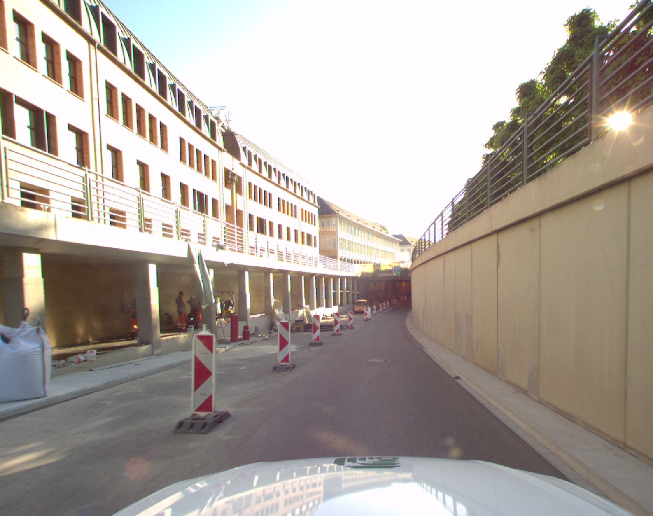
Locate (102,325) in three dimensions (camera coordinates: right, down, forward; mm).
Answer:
(-8538, 2646, 16081)

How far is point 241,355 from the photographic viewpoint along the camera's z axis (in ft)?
40.6

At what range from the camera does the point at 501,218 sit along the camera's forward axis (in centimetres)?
706

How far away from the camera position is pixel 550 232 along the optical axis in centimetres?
525

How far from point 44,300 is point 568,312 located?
30.5ft

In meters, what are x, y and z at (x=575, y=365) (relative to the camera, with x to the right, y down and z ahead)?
(3.00, 1.27, 4.43)

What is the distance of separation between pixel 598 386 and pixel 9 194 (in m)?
9.45

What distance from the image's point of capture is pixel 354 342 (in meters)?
16.5

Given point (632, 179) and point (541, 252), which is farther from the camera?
point (541, 252)

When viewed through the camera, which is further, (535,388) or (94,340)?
(94,340)

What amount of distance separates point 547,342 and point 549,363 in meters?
0.29

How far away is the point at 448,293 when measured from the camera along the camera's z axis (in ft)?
41.1

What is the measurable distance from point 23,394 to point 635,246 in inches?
337

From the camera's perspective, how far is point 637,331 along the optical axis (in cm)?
339

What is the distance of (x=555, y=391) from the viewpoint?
492cm

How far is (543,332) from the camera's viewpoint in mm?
5356

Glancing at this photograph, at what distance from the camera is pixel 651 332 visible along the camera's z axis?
3.22 metres

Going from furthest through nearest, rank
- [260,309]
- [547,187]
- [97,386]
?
[260,309]
[97,386]
[547,187]

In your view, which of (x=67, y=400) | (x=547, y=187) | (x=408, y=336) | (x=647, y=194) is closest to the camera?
(x=647, y=194)

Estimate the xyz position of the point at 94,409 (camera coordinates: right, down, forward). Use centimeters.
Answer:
(-337, 223, 597)

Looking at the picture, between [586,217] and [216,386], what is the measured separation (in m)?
4.97

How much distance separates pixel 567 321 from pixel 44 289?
937cm

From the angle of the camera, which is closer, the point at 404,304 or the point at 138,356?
the point at 138,356
